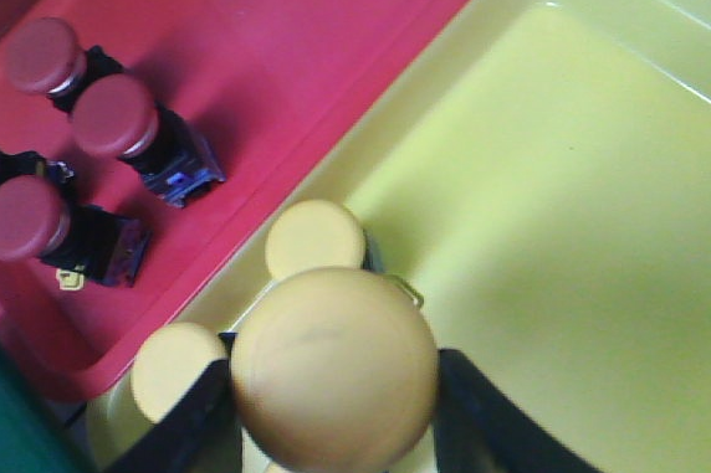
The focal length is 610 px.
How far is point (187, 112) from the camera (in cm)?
34.6
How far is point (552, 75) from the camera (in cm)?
30.2
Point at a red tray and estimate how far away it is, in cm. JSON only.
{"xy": [271, 49], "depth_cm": 34.3}
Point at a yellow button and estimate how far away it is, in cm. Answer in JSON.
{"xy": [334, 359], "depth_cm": 10.5}
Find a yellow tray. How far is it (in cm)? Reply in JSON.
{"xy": [538, 175], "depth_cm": 29.0}
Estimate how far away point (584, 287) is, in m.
0.273
